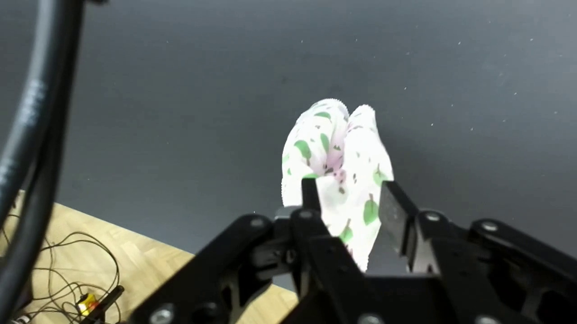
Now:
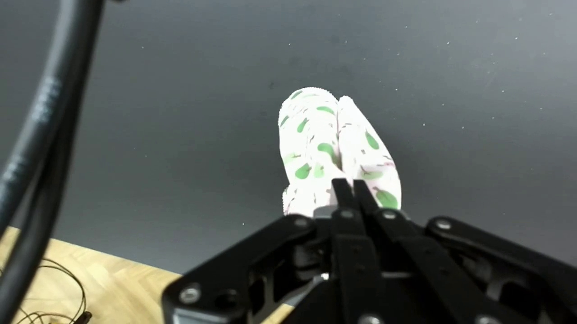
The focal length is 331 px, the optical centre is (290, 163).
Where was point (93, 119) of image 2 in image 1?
[123, 107]
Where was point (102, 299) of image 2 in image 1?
[134, 275]
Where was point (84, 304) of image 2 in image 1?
[118, 278]
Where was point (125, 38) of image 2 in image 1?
[152, 34]
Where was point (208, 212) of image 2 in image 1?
[222, 199]
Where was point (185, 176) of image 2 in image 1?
[203, 164]
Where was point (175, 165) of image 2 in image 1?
[194, 153]
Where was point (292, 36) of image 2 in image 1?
[305, 34]
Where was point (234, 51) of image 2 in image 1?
[250, 47]
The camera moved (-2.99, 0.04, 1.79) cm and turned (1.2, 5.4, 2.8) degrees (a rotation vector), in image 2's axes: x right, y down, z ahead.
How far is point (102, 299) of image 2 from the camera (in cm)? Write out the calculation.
Match in image 1: (134, 275)
Lens distortion: small
Without the rotation = (134, 275) rotated by (-1.2, -5.4, -2.8) degrees = (99, 297)
Parallax in x = 99 - 102 = -3 px, too small to triangulate
Depth by eye ≈ 167.1 cm
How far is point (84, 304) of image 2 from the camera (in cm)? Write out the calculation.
Match in image 1: (118, 278)
Lens distortion: small
Without the rotation = (118, 278) rotated by (-1.2, -5.4, -2.8) degrees = (81, 302)
Parallax in x = 81 - 84 = -3 px, too small to triangulate
Depth by eye ≈ 170.4 cm
